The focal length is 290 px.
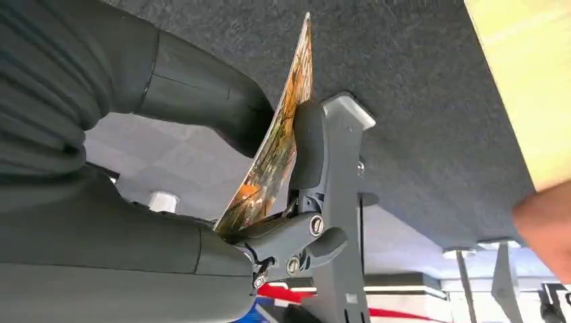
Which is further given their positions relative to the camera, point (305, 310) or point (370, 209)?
point (370, 209)

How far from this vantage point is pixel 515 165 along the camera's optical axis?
5.788ft

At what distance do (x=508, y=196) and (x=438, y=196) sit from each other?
485mm

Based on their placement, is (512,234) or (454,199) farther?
(512,234)

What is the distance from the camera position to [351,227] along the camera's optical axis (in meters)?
1.223

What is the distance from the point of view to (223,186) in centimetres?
245.0

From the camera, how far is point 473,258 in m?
3.805

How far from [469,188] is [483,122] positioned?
0.824 meters

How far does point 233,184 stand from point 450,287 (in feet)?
15.526

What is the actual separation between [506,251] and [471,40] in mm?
2847

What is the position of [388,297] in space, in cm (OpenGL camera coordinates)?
(177.7, -233.9, -503.1)

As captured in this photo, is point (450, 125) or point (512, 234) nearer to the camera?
point (450, 125)

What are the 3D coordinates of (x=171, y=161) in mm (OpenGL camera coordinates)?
(-842, 11, -2139)

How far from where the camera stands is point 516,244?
2.995m

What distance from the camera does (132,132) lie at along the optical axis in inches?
72.46

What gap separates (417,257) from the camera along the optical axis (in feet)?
13.231

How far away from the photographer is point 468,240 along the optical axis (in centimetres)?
315.2
